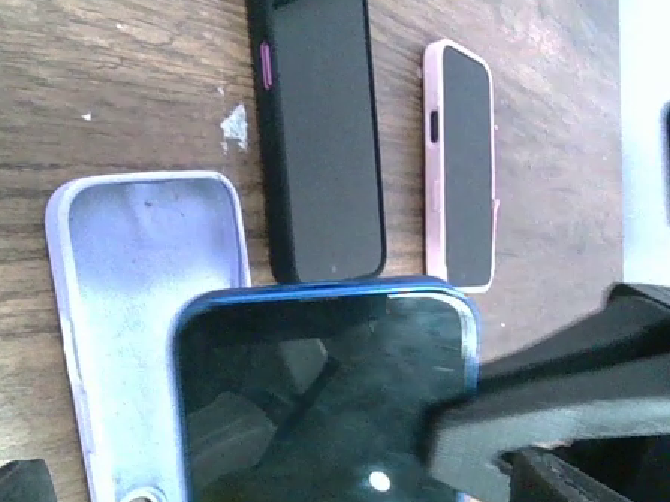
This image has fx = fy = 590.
**Question:** To line up with the case near x=141, y=244, should the gripper slide right or left?
**Answer:** left

**Question:** Determine whether a 20 cm forward translation of the gripper moves the fingertips beyond the point level with the case near x=141, y=244.
**Answer:** yep

